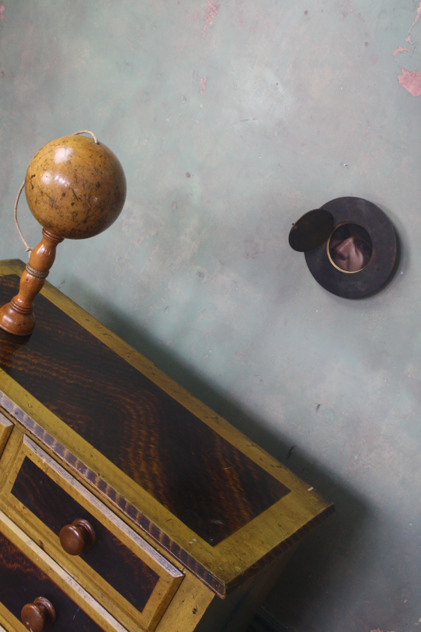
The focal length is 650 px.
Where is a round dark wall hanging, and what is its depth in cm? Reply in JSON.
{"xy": [347, 245], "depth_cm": 80.6}
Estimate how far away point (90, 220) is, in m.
0.72
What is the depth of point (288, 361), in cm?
86.9
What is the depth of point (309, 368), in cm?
85.3
